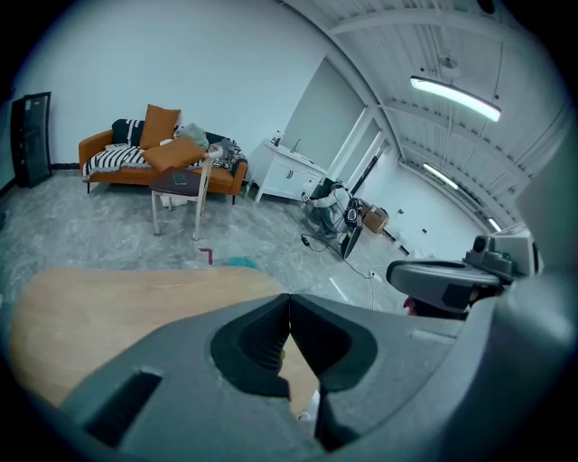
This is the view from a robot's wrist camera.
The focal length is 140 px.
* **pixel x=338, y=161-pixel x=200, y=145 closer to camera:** Pixel x=200, y=145.
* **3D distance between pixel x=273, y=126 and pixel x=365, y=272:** 8.1 ft.
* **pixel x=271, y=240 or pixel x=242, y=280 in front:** Pixel x=242, y=280.
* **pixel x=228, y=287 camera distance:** 1.3 ft.
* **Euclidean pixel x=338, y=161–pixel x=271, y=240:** 8.5 ft.
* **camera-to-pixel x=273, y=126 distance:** 5.7 ft.
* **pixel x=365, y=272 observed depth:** 5.7 ft.
